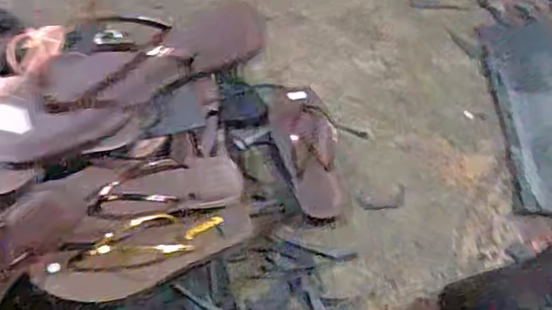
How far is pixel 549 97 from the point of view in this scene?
972 millimetres

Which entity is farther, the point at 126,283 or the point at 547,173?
the point at 547,173

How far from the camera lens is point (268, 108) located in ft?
2.85

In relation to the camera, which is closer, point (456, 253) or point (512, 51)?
point (456, 253)

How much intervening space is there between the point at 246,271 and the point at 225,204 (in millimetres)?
87

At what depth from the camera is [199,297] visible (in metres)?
0.68

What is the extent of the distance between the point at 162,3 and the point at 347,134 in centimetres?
48.1

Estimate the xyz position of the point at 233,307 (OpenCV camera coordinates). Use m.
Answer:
(-0.051, 0.181, 0.683)

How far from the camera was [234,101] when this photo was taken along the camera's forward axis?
86.8 cm

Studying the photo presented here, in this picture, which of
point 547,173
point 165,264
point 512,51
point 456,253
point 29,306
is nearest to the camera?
point 29,306

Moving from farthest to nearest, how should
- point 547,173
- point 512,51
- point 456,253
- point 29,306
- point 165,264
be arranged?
point 512,51 > point 547,173 > point 456,253 > point 165,264 > point 29,306

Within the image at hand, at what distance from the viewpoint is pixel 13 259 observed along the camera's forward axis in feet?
1.92

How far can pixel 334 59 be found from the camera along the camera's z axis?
39.12 inches

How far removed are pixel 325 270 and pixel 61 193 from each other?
335mm

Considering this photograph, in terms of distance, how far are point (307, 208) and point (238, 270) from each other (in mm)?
136

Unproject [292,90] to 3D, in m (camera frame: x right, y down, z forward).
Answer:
(0.026, -0.100, 0.897)

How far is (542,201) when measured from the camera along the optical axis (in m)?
0.83

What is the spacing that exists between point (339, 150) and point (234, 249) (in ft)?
0.72

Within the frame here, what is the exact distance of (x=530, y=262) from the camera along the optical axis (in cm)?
75.8

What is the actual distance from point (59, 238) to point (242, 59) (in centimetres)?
47.7

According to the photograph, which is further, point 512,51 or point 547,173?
point 512,51

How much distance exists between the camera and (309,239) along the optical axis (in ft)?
2.49

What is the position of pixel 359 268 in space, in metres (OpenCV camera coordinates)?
(0.107, 0.145, 0.741)
